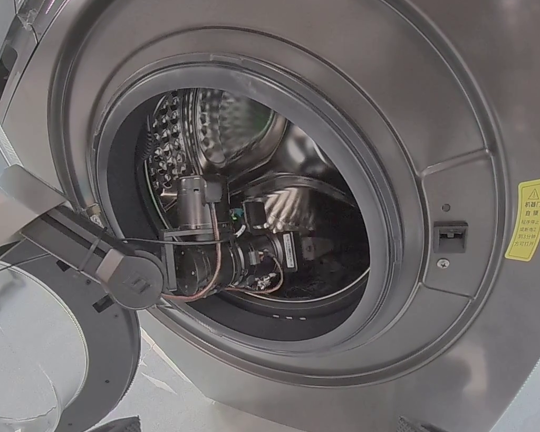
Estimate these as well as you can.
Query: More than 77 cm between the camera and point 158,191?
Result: No.
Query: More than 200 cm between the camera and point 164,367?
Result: No.
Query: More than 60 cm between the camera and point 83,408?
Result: No.
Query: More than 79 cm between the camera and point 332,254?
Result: No.
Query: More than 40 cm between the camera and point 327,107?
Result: No.
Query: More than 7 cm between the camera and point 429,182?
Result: Yes.
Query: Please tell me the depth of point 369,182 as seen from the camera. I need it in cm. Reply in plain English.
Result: Estimated at 16.8 cm.
